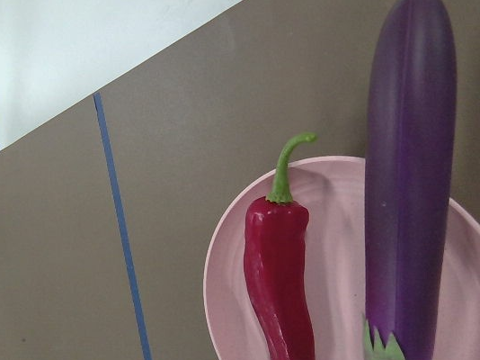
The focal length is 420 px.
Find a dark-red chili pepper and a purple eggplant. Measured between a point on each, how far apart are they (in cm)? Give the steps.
Dark-red chili pepper: at (277, 220), depth ≈ 27.5 cm
Purple eggplant: at (413, 81), depth ≈ 19.9 cm
Difference across the image ≈ 9.0 cm
Depth difference = 27.5 - 19.9 = 7.6 cm
Distance = √(difference across the image² + depth difference²) = √(9.0² + 7.6²) = 11.8 cm
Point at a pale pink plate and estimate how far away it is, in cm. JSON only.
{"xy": [327, 184], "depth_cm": 28.7}
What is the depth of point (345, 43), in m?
0.289
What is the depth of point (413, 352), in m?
0.223
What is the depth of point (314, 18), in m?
0.302
